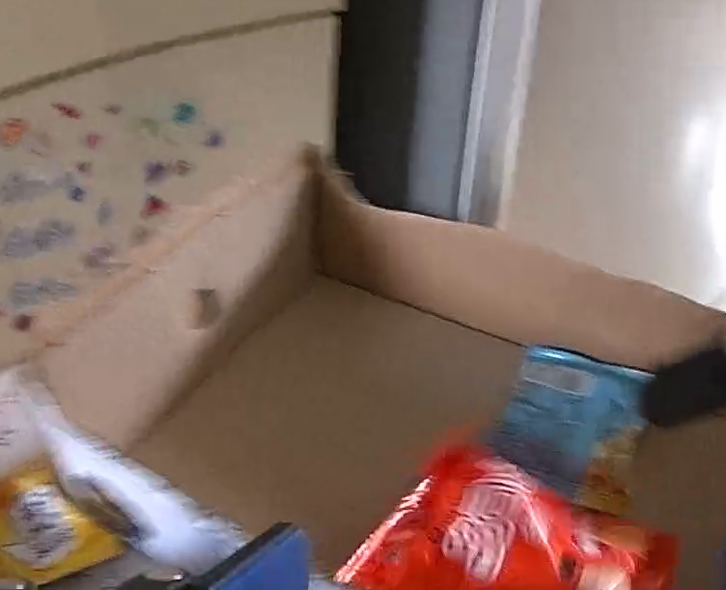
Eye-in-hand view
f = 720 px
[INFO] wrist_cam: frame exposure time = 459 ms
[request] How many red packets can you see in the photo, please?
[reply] There is one red packet.
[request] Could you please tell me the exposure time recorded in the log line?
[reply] It is 459 ms.
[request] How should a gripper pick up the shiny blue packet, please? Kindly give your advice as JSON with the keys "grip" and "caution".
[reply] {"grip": "Pinch it gently by an edge and lift slowly.", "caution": "Please avoid squeezing hard, as the packaging or its contents could be damaged."}
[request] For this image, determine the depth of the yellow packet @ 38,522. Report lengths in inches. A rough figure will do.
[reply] The camera sees the yellow packet @ 38,522 at a depth of 11 inches.
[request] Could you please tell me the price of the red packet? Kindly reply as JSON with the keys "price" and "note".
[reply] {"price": null, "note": "Sorry, I can't tell the price of the red packet from this photo."}
